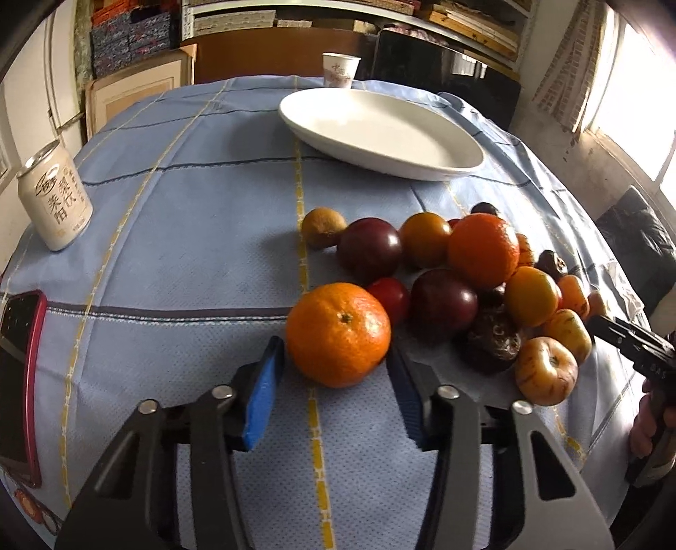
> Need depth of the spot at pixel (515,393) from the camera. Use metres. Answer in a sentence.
Judging by eye, the spot at pixel (515,393) is 0.123 m from the camera.
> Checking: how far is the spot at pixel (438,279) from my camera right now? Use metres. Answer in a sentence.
Looking through the camera, the spot at pixel (438,279) is about 0.130 m away.
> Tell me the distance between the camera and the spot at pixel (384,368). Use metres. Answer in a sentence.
The camera is separated from the spot at pixel (384,368) by 0.130 m.
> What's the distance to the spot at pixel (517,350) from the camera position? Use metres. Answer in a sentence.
Along the camera's viewing axis, the spot at pixel (517,350) is 0.125 m out.
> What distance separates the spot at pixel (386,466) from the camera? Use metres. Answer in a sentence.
The distance from the camera to the spot at pixel (386,466) is 0.097 m.
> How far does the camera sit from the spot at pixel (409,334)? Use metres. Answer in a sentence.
In camera coordinates, the spot at pixel (409,334) has a depth of 0.144 m.
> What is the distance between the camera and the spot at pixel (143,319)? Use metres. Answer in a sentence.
The scene depth at the spot at pixel (143,319) is 0.125 m.
